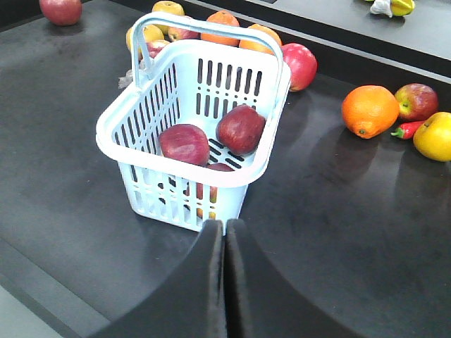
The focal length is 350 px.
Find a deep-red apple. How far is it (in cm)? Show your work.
Position in the image: (417, 98)
Opposite edges: (413, 83), (420, 120)
Span in pixels = √((420 - 413)² + (120 - 83)²) = 38 px
Actual span ≈ 7.2 cm
Depth = focal length · actual span / span in pixels = 350 · 7.2 / 38 = 66.3 cm
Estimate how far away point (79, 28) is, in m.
0.888
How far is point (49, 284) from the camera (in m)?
0.350
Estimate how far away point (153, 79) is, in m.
0.488
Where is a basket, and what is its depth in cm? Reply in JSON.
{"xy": [198, 79], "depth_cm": 60.6}
